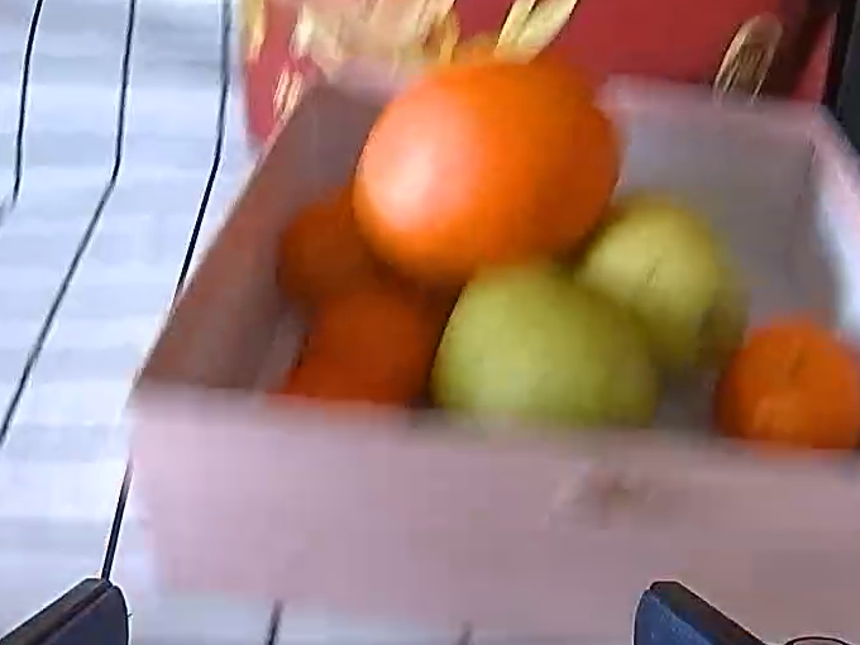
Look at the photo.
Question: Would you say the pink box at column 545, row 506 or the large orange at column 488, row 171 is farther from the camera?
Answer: The large orange.

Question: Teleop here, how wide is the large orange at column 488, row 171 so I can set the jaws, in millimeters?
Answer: 81 mm.

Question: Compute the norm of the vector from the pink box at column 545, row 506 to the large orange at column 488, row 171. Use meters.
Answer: 0.102 m.

